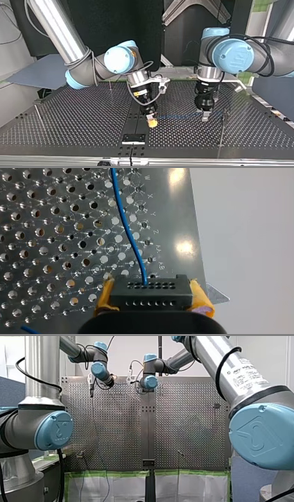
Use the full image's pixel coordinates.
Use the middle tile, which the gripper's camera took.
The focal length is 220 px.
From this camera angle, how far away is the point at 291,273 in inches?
11.69

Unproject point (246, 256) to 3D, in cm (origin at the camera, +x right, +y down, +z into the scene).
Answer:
(12.7, 0.7, 28.7)

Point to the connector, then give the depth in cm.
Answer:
[150, 292], 10.6 cm

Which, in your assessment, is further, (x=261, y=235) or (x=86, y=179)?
(x=261, y=235)

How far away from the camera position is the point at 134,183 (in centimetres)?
24.9

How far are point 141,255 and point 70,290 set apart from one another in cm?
8.6

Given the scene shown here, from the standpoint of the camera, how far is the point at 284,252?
29.4 cm

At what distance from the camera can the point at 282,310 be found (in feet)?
0.973

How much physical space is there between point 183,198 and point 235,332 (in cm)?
18.3

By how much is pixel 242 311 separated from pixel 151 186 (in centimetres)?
19.5

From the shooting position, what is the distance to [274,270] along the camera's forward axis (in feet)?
0.961

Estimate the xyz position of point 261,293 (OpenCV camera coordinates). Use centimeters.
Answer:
(14.8, 5.5, 29.1)

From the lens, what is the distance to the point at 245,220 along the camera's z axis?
285mm

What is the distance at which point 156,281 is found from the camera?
0.383 feet

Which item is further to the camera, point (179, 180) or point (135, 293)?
point (179, 180)

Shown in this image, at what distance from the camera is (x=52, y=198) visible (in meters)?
0.238

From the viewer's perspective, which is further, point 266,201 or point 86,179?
point 266,201

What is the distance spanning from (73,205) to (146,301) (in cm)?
17.3
